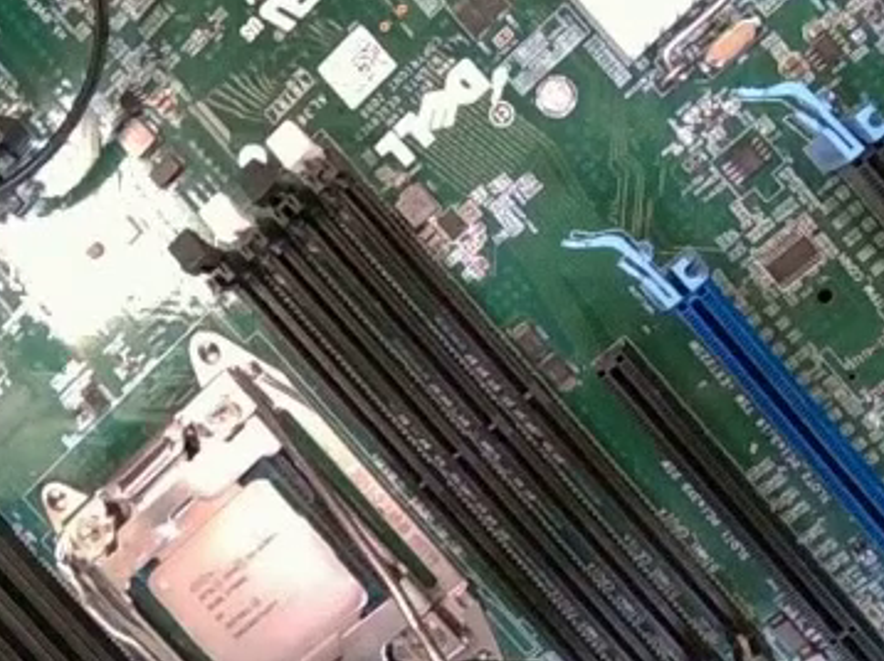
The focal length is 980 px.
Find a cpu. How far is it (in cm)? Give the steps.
Position in the image: (248, 583)
Opposite edges: (197, 523), (316, 655)
Span in the image = sqrt((316 - 197)^2 + (655 - 523)^2) = 178 px
Physical span: about 4.1 cm
Depth = focal length * physical span / span in the image = 980 * 4.1 / 178 = 22.6 cm
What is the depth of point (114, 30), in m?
0.21
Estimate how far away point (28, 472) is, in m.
0.24
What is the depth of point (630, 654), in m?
0.21
